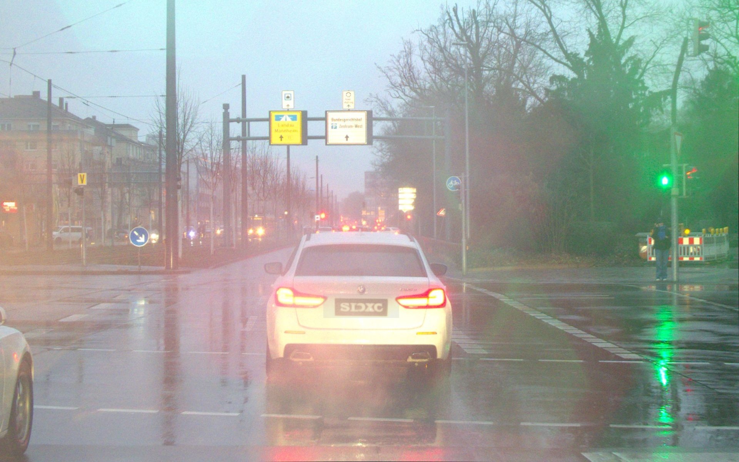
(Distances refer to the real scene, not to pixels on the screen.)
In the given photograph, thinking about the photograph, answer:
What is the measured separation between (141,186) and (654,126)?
28.3 meters

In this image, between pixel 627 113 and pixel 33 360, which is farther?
pixel 627 113

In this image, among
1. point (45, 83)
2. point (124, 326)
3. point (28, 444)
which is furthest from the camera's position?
point (45, 83)

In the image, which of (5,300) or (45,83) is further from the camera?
(45,83)

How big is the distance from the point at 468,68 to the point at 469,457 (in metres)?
54.2

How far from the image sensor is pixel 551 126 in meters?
55.2

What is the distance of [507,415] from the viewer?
11946 millimetres

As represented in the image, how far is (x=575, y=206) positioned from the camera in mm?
55470

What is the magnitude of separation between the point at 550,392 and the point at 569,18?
188ft

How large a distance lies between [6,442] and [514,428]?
5.25 m

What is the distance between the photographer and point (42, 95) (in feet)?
145

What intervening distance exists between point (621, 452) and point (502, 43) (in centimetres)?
5426

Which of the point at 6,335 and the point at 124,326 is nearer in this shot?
the point at 6,335

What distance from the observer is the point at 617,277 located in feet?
165

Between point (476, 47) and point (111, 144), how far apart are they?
987 inches

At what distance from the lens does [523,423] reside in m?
12.0

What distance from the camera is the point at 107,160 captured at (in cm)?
4051

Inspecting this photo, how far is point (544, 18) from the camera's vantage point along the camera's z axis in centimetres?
6698

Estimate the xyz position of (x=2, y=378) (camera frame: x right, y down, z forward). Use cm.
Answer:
(-221, 92, 799)

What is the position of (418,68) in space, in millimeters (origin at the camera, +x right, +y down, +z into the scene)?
(2553, -7748, 65091)

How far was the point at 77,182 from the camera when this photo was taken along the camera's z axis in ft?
146

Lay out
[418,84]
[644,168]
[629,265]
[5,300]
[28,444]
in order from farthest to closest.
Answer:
[418,84], [644,168], [629,265], [28,444], [5,300]

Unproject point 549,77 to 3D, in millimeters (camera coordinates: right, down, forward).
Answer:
(9372, -7577, 67570)
